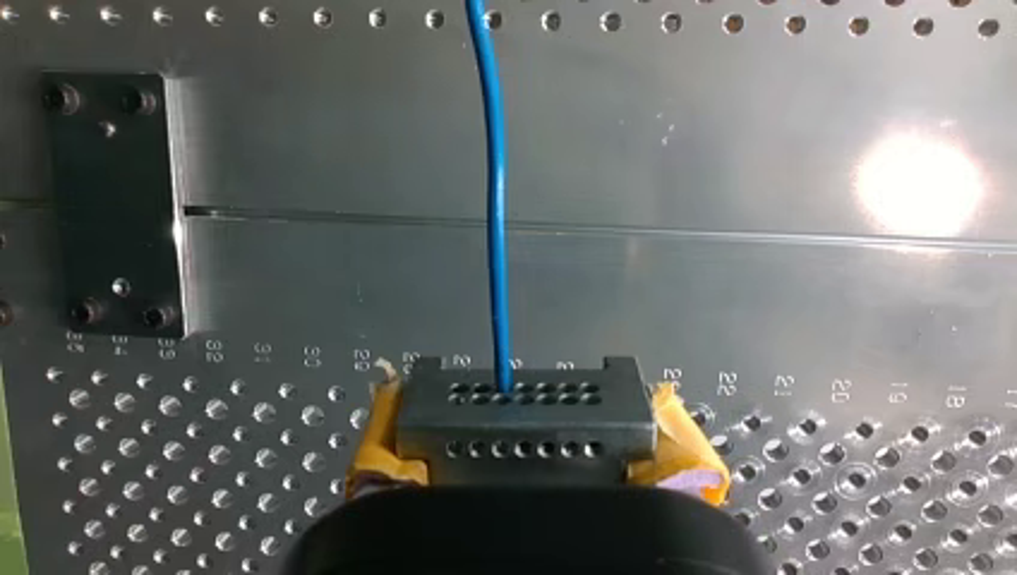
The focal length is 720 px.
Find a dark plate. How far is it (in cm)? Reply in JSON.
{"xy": [113, 202], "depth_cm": 27.5}
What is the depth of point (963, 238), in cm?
24.7
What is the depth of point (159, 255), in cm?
27.8
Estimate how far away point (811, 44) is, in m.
0.238
